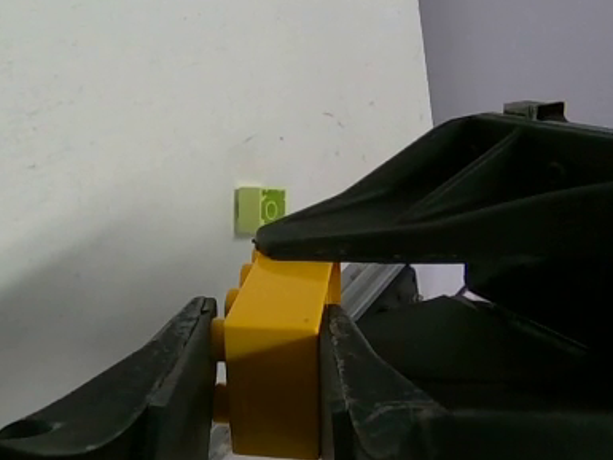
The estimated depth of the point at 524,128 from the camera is 0.173 meters.
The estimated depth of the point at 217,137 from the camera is 0.428 meters.
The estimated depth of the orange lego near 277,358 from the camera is 0.127 meters.
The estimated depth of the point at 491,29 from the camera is 0.734 meters.
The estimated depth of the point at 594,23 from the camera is 0.682 meters.
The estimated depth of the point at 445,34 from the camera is 0.760 meters.
